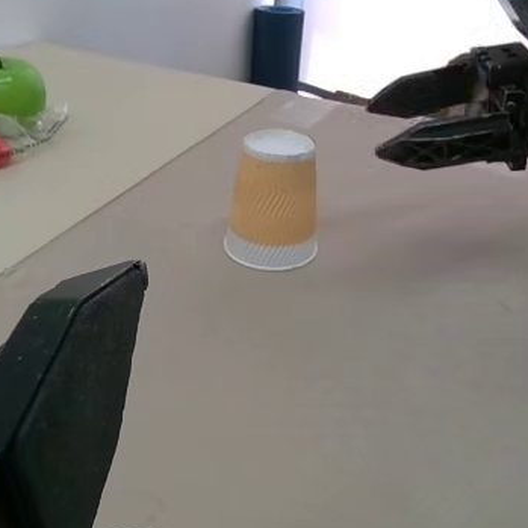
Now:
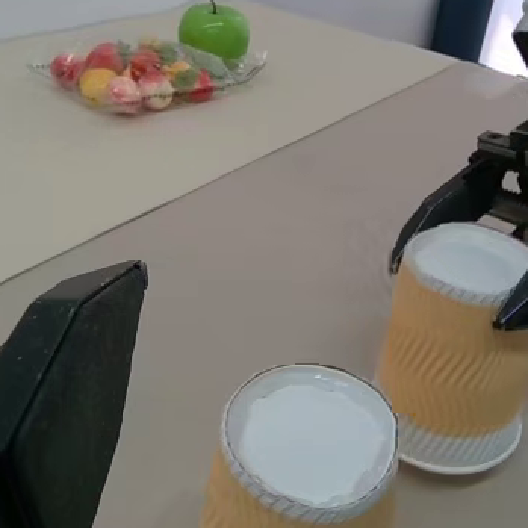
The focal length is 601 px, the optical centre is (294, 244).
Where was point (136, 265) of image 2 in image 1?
on the gripper
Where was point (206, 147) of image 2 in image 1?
[6, 223]
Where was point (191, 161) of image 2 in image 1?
out of view
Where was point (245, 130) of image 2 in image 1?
[52, 196]
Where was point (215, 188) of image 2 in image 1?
[19, 272]
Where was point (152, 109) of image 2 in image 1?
out of view
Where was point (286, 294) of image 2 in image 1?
hidden
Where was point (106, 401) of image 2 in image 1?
on the gripper
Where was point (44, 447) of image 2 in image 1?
on the gripper
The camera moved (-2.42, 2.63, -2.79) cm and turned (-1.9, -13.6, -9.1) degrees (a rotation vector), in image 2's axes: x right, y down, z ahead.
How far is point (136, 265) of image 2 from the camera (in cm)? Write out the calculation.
Match in image 1: it moves with the camera, so can't triangulate
Depth ~ 9.8 cm
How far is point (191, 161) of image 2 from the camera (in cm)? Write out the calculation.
Match in image 1: out of view, so can't triangulate
Depth ~ 48.3 cm
